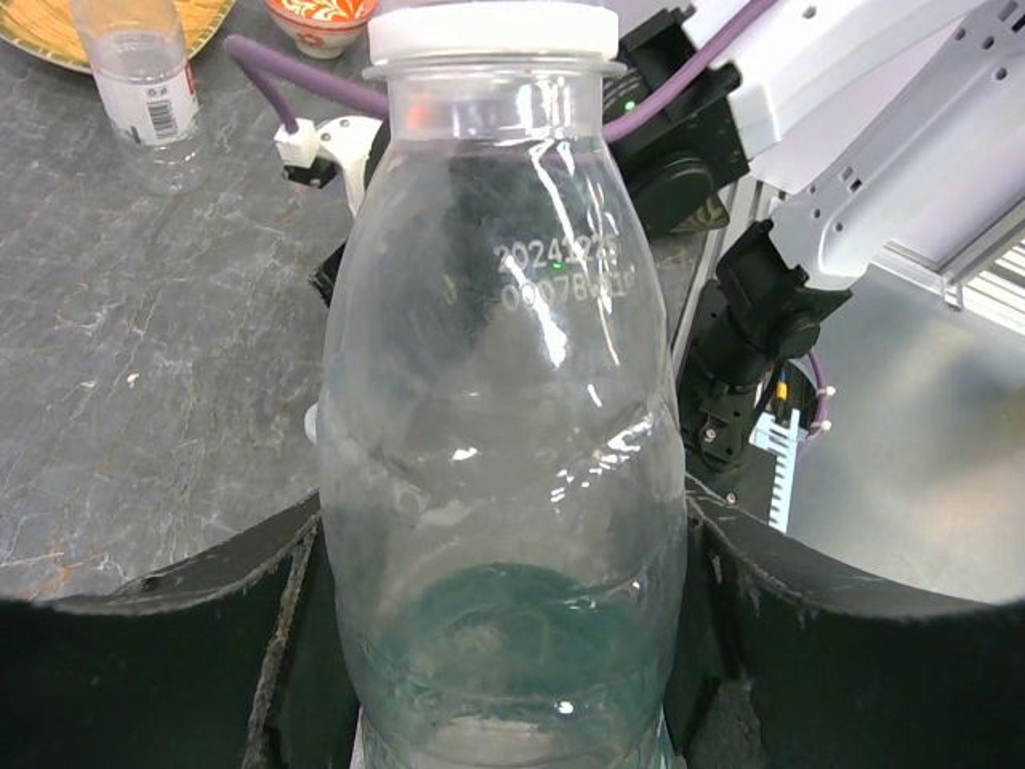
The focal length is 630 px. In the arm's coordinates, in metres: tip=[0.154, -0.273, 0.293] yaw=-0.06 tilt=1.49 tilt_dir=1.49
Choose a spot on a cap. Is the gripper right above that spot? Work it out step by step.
Cap: pixel (407, 28)
Going straight down, the gripper lands at: (514, 464)
Error right in the image ≈ -0.032 m
Error up in the image ≈ 0.006 m
Image right, in the arm's axes = (cos(yaw), sin(yaw)) = (cos(-0.06), sin(-0.06)) = (0.998, -0.060)
Image up, in the arm's axes = (-sin(yaw), cos(yaw)) = (0.060, 0.998)
Move = error right × image right + error up × image up = -0.032 × (0.998, -0.060) + 0.006 × (0.060, 0.998) = (-0.032, 0.008) m
New position = tip + move = (0.154, -0.273) + (-0.032, 0.008) = (0.122, -0.265) m
Length of the move = √((-0.032)² + 0.008²) = 0.033 m
Lined up (within 0.02 m)? 0.033 ≥ 0.02, so no
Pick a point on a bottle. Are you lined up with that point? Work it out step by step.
Bottle: pixel (500, 447)
Going straight down, the gripper lands at: (514, 464)
Error right in the image ≈ -0.016 m
Error up in the image ≈ -0.032 m (measured parallel to the ground, though from here the point appears above the landing spot)
Image right, in the arm's axes = (cos(yaw), sin(yaw)) = (cos(-0.06), sin(-0.06)) = (0.998, -0.060)
Image up, in the arm's axes = (-sin(yaw), cos(yaw)) = (0.060, 0.998)
Move = error right × image right + error up × image up = -0.016 × (0.998, -0.060) + (-0.032) × (0.060, 0.998) = (-0.018, -0.031) m
New position = tip + move = (0.154, -0.273) + (-0.018, -0.031) = (0.136, -0.304) m
Length of the move = √((-0.018)² + (-0.031)²) = 0.036 m
Lined up (within 0.02 m)? 0.036 ≥ 0.02, so no
